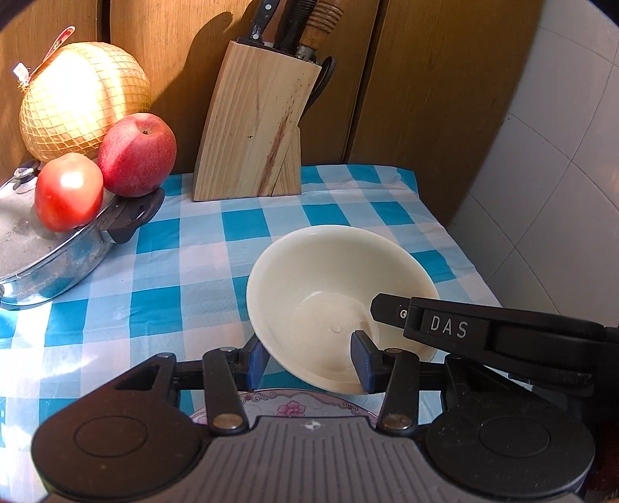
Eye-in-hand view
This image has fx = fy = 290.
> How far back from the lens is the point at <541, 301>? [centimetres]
47.9 centimetres.
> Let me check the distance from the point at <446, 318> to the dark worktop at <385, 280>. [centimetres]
This photo doesn't show any dark worktop.
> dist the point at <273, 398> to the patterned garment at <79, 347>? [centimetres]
I can't tell, because I don't see any patterned garment.
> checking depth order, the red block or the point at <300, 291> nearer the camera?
I can't see the red block here.
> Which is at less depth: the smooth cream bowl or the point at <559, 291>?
The smooth cream bowl.
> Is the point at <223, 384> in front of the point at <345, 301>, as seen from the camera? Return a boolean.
True
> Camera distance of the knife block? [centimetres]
32.1 centimetres.
